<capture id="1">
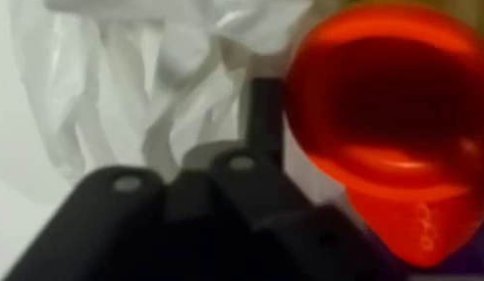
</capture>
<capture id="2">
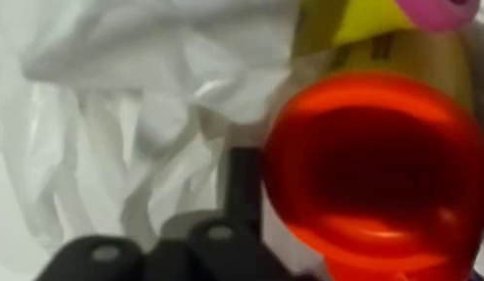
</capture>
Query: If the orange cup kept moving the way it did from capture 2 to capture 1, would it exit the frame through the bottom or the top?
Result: the top
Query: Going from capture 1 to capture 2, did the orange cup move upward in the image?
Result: no
